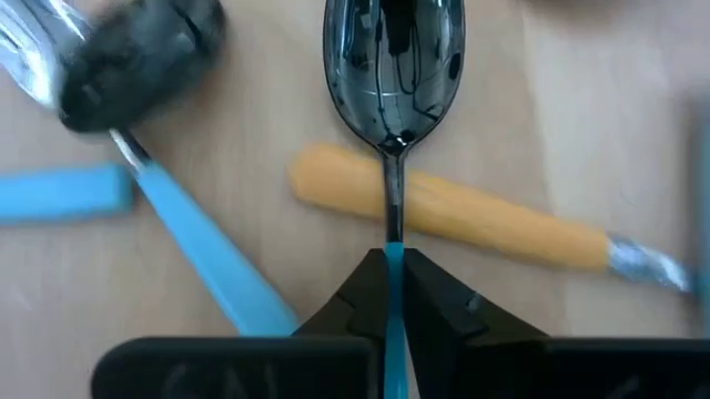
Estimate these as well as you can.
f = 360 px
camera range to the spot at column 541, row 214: 0.109 meters
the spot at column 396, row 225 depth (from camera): 0.104 meters
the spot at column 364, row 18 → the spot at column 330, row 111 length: 0.029 meters
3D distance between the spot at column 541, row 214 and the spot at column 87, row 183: 0.135 meters
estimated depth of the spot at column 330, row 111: 0.116 meters
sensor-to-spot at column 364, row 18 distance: 0.102 meters
